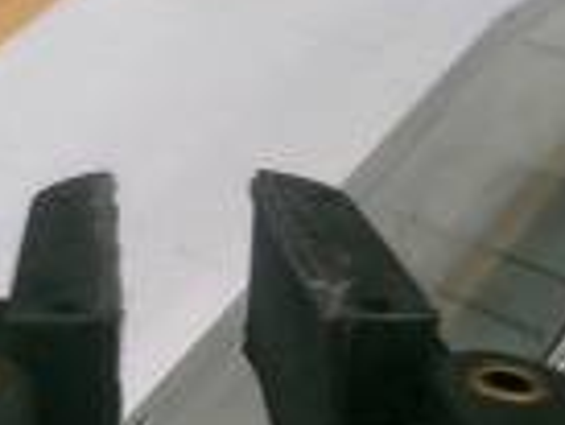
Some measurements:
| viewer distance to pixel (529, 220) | 11 inches |
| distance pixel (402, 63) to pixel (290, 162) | 3 inches |
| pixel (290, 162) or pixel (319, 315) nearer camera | pixel (319, 315) |
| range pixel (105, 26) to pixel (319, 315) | 14 inches |
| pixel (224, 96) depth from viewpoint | 14 inches |
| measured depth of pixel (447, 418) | 3 inches |
